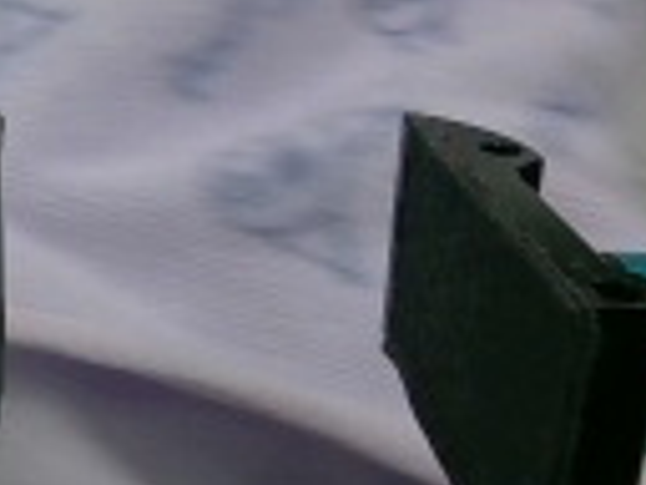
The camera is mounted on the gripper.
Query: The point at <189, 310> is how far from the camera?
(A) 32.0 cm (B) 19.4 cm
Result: B
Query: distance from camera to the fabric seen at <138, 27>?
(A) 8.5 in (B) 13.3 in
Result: A
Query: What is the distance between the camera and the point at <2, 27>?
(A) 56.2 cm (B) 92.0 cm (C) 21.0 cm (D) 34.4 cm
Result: C
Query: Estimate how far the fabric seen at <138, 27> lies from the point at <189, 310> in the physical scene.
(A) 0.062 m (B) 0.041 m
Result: A
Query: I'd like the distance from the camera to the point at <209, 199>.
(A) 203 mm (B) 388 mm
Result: A
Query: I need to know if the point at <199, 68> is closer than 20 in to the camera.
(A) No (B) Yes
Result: B
